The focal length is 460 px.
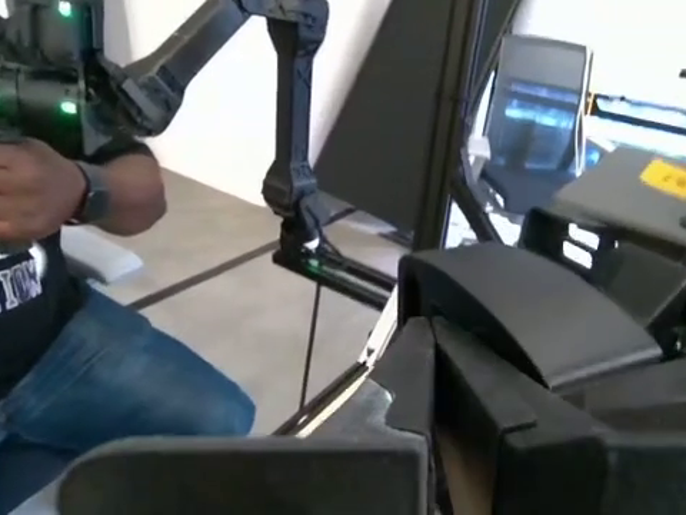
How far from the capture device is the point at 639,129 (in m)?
2.219

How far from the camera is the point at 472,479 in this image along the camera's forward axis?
0.234ft

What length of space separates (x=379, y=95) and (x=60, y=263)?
2.133 meters

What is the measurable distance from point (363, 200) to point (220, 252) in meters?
0.888

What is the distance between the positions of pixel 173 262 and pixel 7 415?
1767 millimetres

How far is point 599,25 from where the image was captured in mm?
2178

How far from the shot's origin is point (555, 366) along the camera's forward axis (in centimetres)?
8.3

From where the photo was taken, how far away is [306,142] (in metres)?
0.708

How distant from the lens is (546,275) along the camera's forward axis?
10.0 cm

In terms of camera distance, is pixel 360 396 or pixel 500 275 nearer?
pixel 360 396

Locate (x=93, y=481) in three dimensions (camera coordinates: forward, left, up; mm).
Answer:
(38, 19, -17)

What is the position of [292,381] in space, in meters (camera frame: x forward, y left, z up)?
(1.735, 0.182, -0.456)

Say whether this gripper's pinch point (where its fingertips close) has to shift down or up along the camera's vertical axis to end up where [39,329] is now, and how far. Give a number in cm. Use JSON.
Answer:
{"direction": "down", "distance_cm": 8.7}

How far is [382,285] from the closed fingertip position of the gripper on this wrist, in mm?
617

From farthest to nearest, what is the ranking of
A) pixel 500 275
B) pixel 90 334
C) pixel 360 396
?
pixel 90 334 → pixel 500 275 → pixel 360 396

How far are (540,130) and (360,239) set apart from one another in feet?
3.635

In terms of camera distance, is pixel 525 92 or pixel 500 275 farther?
pixel 525 92

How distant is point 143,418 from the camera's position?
2.632ft

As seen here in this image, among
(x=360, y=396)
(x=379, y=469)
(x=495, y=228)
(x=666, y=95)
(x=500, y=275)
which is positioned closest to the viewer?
(x=379, y=469)

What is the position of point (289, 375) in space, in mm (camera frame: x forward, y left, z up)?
(1764, 196, -442)

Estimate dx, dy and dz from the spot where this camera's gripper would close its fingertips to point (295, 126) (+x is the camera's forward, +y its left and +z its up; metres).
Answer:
(0.569, 0.088, 0.207)

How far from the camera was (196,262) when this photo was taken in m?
2.459

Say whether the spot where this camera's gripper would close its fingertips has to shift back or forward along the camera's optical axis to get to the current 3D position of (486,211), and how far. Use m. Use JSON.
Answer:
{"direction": "forward", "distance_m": 0.435}

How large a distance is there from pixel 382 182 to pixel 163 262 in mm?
1262

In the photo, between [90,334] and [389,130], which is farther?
[389,130]

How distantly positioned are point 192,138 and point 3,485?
2.904 metres

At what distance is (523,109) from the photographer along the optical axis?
7.275ft
